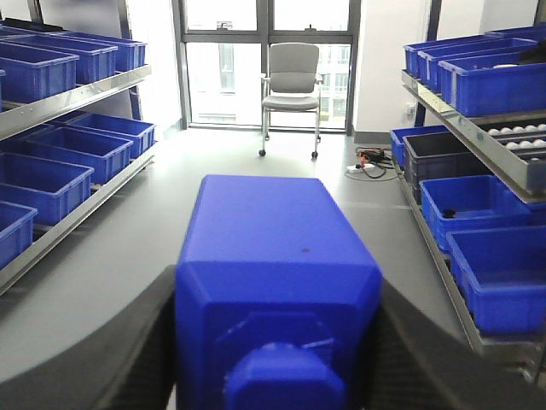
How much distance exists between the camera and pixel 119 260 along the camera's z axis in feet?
6.71

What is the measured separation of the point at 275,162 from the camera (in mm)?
3385

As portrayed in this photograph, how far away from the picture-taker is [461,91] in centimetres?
149.4

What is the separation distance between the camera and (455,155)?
2.03m

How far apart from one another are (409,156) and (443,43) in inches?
27.07

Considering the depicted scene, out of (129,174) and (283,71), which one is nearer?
(129,174)

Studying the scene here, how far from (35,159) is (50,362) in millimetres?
2373

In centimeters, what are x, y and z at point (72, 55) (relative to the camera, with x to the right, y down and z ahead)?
(-93.8, -63.7, 199.7)

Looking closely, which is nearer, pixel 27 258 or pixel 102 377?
pixel 102 377

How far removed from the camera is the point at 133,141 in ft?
8.74

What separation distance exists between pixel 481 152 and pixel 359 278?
1430mm

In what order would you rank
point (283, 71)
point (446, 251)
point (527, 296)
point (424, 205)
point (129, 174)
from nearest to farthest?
1. point (527, 296)
2. point (446, 251)
3. point (424, 205)
4. point (129, 174)
5. point (283, 71)

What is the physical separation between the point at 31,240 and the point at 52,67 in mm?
732

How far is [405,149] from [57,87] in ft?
5.77

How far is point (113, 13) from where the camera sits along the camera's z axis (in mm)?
2963

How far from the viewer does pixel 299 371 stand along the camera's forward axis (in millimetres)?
78

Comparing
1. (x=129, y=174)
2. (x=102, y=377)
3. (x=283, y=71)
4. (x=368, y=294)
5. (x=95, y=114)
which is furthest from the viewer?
(x=283, y=71)

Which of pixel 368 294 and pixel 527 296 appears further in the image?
pixel 527 296

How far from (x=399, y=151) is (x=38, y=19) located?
2602 millimetres

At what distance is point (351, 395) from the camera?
0.09m

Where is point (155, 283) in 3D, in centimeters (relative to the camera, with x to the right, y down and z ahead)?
(-2.9, 2.3, 10.7)

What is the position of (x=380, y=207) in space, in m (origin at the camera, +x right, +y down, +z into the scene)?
(0.668, 0.105, 2.599)

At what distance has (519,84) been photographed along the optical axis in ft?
4.59
